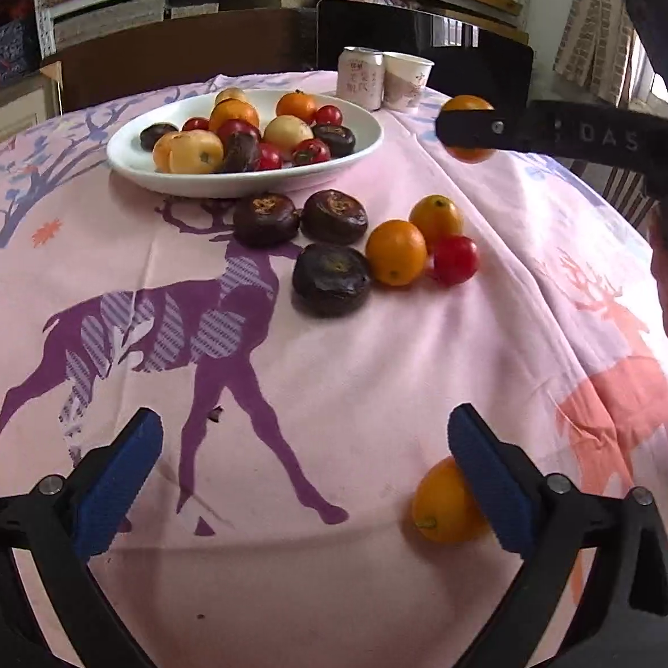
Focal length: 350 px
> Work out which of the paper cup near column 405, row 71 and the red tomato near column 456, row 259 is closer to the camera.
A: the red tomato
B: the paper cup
A: the red tomato
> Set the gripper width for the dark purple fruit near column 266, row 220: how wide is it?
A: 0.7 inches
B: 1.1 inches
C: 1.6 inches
C: 1.6 inches
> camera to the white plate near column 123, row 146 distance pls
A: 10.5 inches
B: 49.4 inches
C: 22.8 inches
A: 10.5 inches
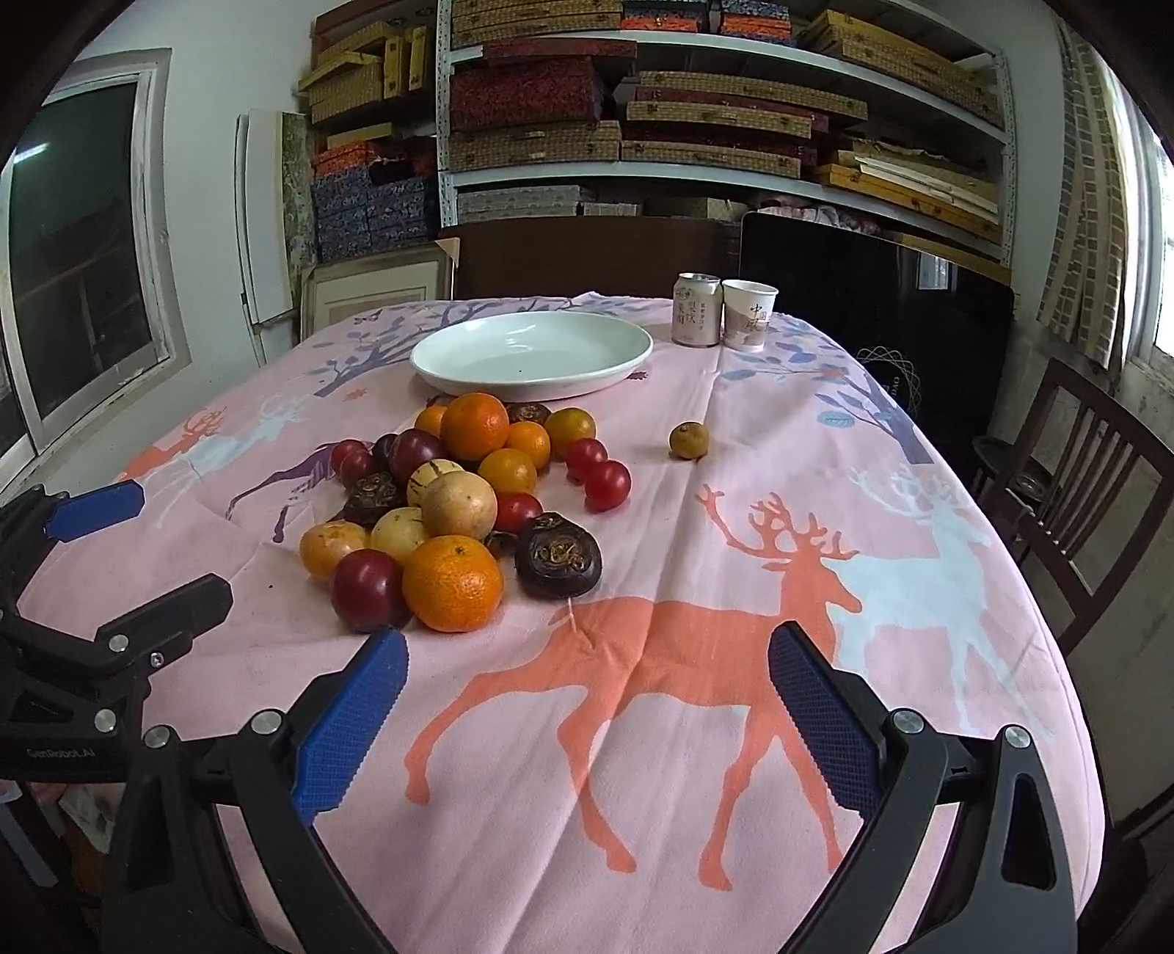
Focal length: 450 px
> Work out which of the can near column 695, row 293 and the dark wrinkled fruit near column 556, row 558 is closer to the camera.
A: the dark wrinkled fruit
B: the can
A: the dark wrinkled fruit
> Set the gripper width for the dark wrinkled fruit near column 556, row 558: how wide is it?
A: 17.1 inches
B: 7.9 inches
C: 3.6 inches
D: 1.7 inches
D: 1.7 inches
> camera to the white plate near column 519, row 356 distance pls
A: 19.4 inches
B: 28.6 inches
A: 19.4 inches
